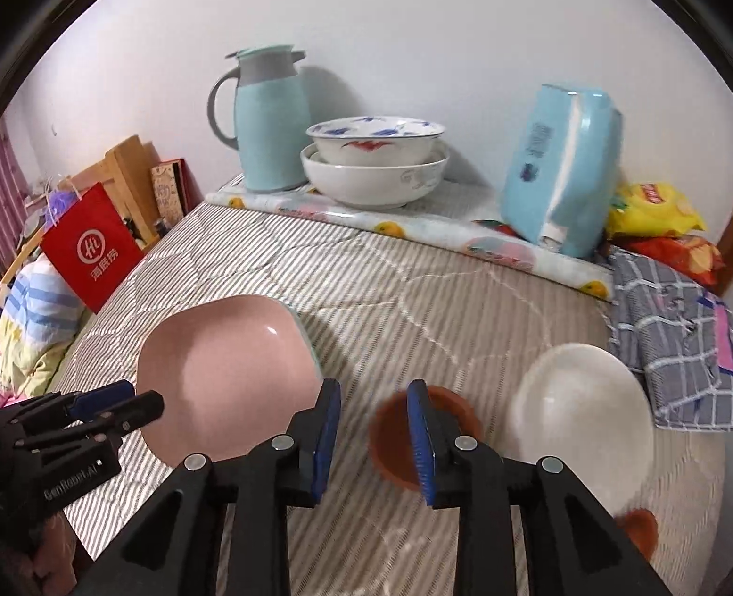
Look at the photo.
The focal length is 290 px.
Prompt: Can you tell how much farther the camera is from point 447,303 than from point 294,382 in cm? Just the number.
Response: 5.8

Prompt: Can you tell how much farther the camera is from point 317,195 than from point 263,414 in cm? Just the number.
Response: 20.0

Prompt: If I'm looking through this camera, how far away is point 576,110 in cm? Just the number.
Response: 18.4

